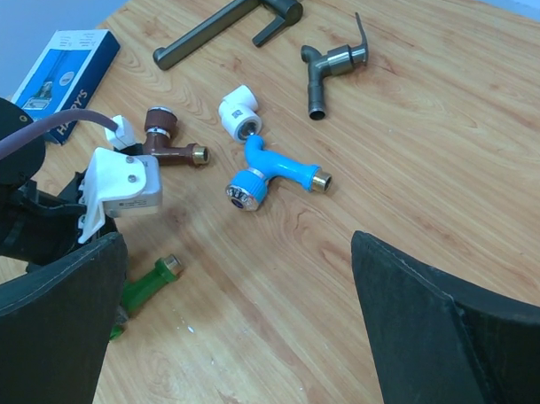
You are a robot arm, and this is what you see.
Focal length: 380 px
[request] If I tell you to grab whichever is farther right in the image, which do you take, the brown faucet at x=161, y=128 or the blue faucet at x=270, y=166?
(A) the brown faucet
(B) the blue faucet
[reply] B
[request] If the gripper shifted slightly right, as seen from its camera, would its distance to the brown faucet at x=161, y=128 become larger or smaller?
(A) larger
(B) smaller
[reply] A
